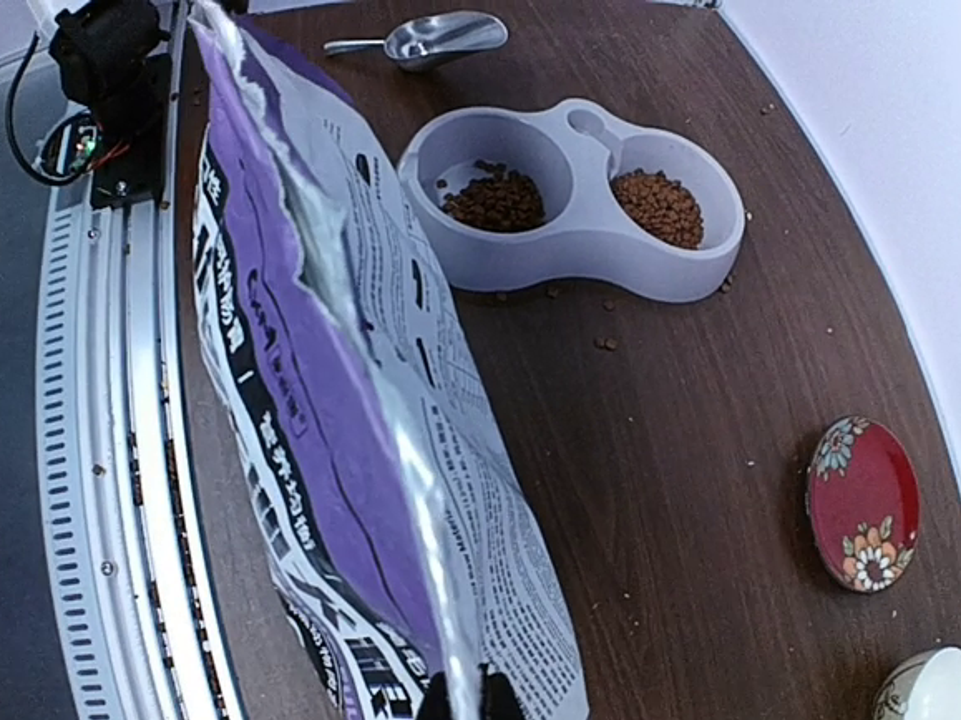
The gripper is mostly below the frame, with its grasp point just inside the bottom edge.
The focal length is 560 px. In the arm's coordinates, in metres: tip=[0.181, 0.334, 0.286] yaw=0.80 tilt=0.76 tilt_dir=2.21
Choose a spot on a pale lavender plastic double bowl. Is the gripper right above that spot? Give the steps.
Pale lavender plastic double bowl: at (573, 145)
Spot straight below the gripper: (406, 617)
Error right in the image ≈ 0.124 m
Error up in the image ≈ 0.349 m
Image right, in the arm's axes = (cos(yaw), sin(yaw)) = (cos(0.80), sin(0.80)) = (0.697, 0.717)
Image up, in the arm's axes = (-sin(yaw), cos(yaw)) = (-0.717, 0.697)
Move = error right × image right + error up × image up = 0.124 × (0.697, 0.717) + 0.349 × (-0.717, 0.697) = (-0.164, 0.332) m
New position = tip + move = (0.181, 0.334) + (-0.164, 0.332) = (0.017, 0.666) m
Distance to move = √((-0.164)² + 0.332²) = 0.370 m
Lined up (within 0.02 m)? 0.370 ≥ 0.02, so no
